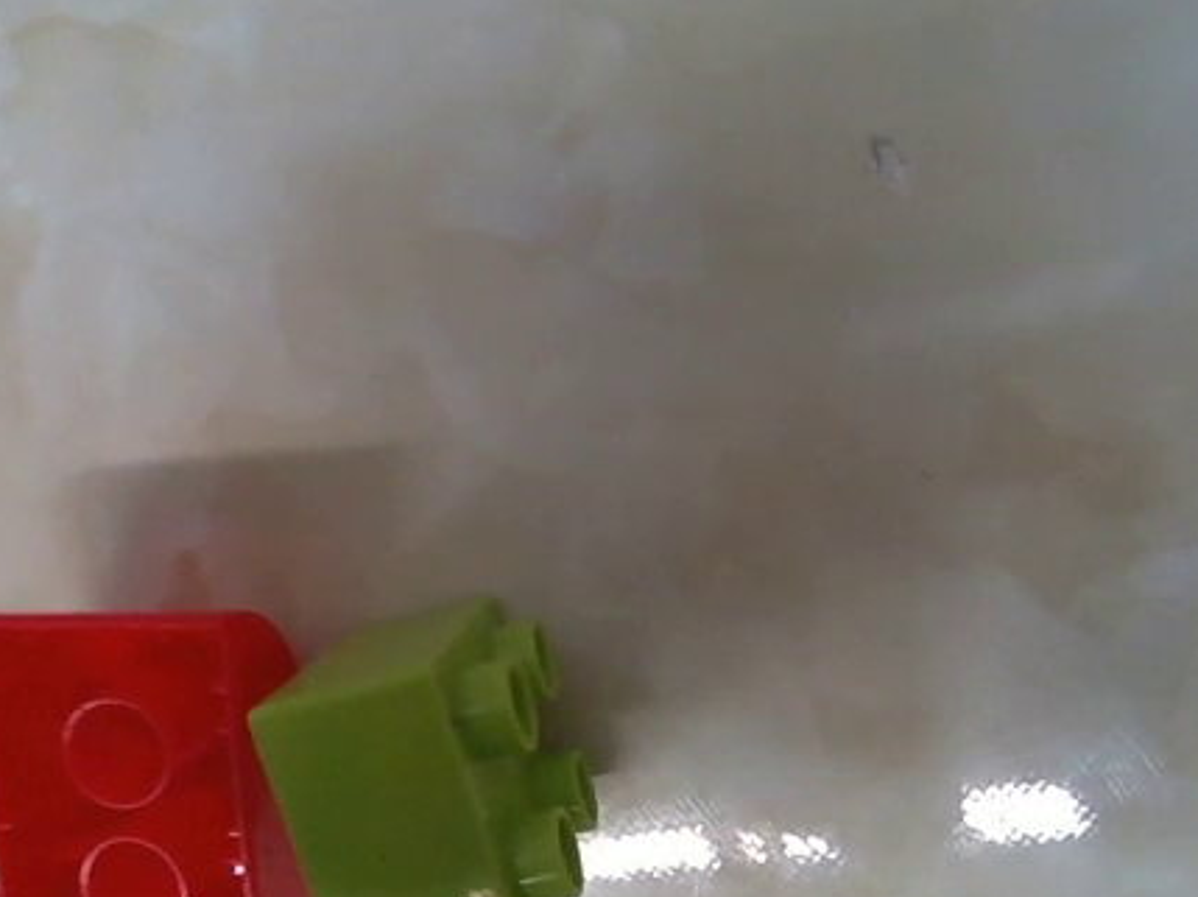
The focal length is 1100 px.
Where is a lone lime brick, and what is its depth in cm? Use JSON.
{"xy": [423, 792], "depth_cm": 10.3}
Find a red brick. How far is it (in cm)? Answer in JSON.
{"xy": [115, 778], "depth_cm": 11.6}
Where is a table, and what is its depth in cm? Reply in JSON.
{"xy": [967, 303], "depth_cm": 11.6}
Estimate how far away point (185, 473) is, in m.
0.134
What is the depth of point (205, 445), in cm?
13.3
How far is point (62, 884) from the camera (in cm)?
11.9
